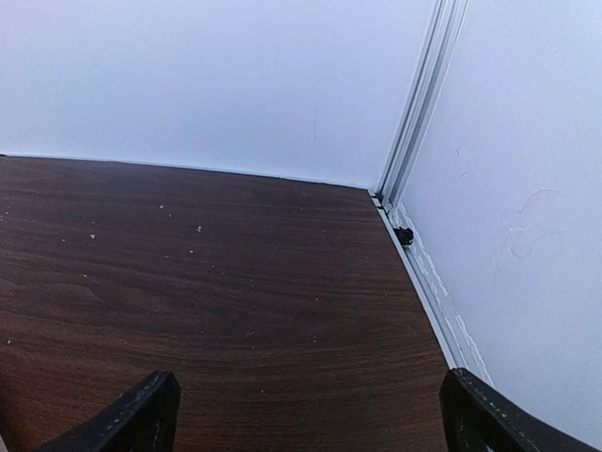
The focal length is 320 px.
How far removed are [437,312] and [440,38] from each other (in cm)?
35.2

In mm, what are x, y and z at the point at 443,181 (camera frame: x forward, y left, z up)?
(382, -177, 54)

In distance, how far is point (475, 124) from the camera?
32.0 cm

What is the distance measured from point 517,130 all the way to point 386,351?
0.240 m

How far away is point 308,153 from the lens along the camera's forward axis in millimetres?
456

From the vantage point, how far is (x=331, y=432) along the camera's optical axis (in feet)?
0.574

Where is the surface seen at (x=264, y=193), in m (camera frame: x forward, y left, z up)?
(0.398, 0.051, 0.037)

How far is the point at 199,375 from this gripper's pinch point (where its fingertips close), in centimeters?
13.1

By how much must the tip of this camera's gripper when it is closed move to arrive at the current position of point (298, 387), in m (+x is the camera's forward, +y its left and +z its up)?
(0.107, 0.006, -0.057)

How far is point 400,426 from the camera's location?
185 millimetres

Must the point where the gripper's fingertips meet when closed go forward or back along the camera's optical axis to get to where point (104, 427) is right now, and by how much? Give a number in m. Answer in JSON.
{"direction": "back", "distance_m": 0.036}

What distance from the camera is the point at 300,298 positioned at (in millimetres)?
269

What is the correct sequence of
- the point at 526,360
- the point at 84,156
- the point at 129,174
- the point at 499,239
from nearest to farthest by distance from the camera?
the point at 526,360, the point at 499,239, the point at 129,174, the point at 84,156

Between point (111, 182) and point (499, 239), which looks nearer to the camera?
point (499, 239)

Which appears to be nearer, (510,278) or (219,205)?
(510,278)

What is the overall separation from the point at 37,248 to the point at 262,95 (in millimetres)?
327

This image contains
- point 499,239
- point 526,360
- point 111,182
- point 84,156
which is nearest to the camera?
point 526,360

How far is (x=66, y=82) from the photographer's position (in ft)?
1.106

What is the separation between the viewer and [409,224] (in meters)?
0.450

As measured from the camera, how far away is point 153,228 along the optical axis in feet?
0.986

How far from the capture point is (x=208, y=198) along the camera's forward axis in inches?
14.36

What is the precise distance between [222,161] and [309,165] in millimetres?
128

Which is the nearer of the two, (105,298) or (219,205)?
(105,298)

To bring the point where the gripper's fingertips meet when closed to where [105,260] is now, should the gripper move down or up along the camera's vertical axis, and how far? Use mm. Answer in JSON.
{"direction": "up", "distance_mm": 21}

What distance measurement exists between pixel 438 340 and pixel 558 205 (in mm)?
158

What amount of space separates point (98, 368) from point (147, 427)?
14.2 centimetres

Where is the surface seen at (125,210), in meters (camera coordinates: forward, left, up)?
(0.312, 0.197, 0.014)
